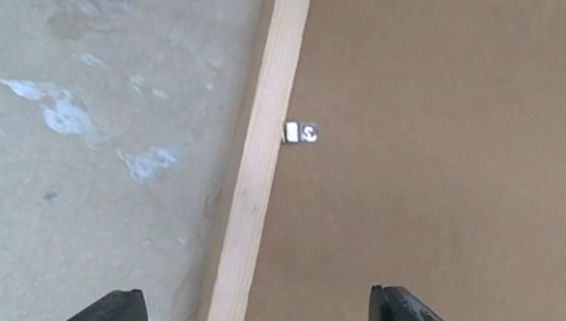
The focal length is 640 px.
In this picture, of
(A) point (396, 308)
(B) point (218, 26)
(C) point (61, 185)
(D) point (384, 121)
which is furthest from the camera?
(D) point (384, 121)

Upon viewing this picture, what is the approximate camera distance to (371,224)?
289 millimetres

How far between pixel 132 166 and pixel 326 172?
83mm

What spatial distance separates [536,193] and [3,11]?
255 millimetres

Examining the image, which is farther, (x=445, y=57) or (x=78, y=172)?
(x=445, y=57)

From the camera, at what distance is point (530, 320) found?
0.315 m

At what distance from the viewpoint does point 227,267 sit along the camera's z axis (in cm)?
26.5

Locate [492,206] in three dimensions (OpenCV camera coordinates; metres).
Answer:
(0.102, 0.023, 0.310)

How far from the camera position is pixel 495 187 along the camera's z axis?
31.2 centimetres

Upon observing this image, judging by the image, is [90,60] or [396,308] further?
[90,60]

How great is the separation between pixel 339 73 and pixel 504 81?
0.089 metres

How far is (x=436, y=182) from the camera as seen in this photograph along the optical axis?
301 millimetres

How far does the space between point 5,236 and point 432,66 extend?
19.9 cm

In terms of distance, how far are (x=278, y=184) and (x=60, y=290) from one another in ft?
0.318

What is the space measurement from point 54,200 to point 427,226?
6.48 inches

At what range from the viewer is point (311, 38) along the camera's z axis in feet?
0.930

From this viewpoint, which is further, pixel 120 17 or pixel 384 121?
pixel 384 121

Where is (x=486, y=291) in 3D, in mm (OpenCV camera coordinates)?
(99, 64, 307)

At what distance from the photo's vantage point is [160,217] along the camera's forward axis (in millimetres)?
258

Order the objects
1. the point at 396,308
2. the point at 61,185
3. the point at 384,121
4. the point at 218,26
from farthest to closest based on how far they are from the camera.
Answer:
the point at 384,121 → the point at 218,26 → the point at 61,185 → the point at 396,308

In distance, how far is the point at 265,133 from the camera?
27.3 cm

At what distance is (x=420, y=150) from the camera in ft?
0.980

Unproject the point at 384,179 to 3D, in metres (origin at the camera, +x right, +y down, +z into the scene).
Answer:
(0.046, 0.009, 0.292)
